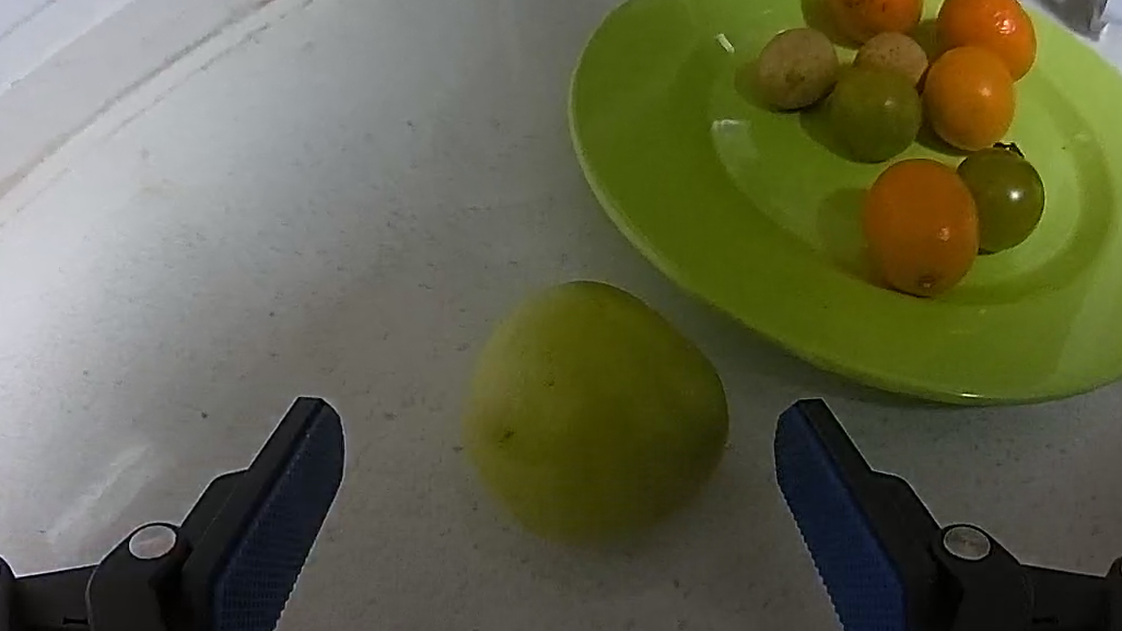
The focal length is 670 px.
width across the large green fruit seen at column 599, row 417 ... 4.5 cm
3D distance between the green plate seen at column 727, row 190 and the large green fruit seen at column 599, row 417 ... 9.7 cm
